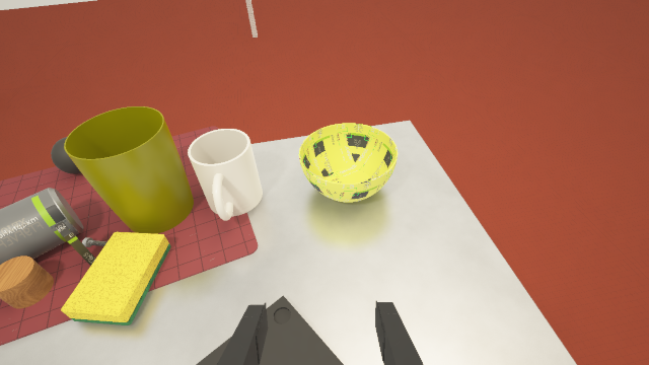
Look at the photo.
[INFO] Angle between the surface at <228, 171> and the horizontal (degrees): 90
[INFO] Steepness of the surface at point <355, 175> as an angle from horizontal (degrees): 0
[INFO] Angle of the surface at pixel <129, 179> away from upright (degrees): 1
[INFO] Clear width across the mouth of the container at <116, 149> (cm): 9.8
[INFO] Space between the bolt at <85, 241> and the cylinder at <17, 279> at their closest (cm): 4.2
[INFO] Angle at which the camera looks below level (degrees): 43
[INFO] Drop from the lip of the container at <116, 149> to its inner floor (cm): 12.0
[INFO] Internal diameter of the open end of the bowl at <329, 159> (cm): 12.2
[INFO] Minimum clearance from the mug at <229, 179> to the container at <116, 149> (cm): 1.4
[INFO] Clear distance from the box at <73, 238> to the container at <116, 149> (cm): 4.3
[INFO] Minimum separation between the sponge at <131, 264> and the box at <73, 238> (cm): 0.7
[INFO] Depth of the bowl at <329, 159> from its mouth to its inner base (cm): 5.9
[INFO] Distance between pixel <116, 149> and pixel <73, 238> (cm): 12.2
